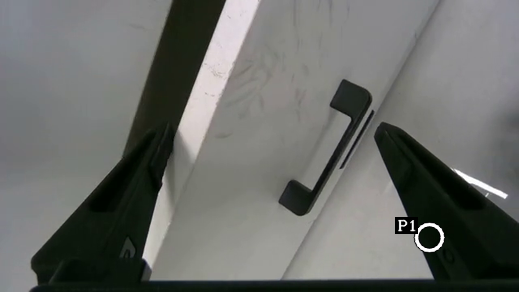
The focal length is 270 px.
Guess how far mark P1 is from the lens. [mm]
90
